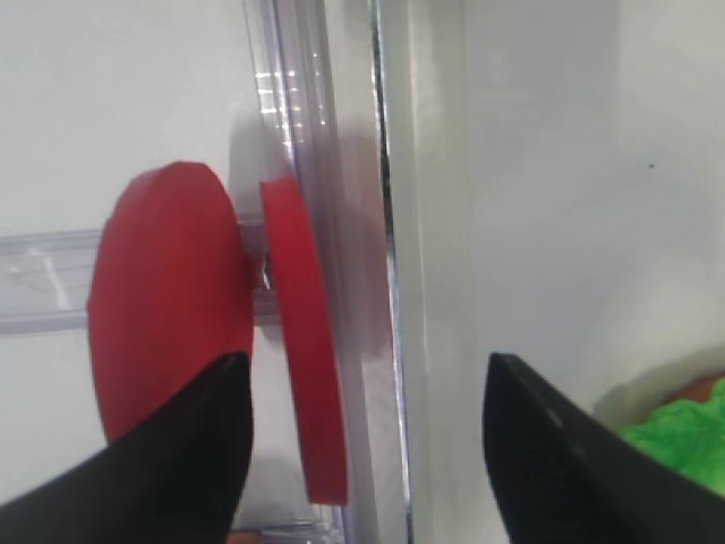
> Which is the more faraway one, the spot at pixel (667, 190) or the spot at pixel (9, 334)?
the spot at pixel (9, 334)
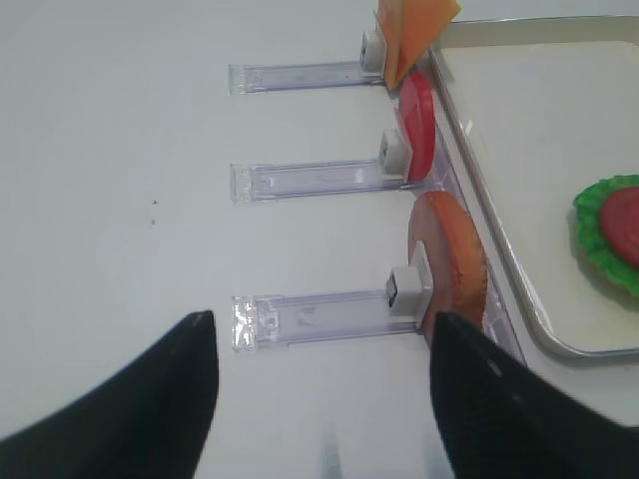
> Which is the more faraway one, the spot at pixel (581, 204) or the spot at pixel (80, 54)?
the spot at pixel (80, 54)
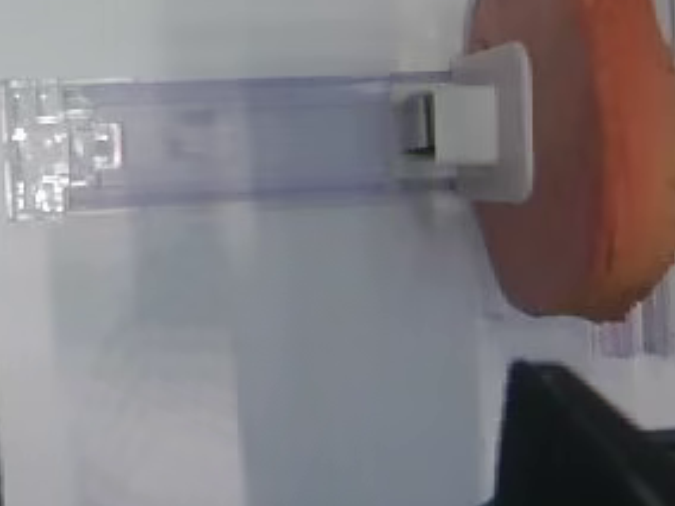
> Which is the more faraway one, the spot at pixel (129, 381) or the spot at pixel (576, 91)?
the spot at pixel (129, 381)
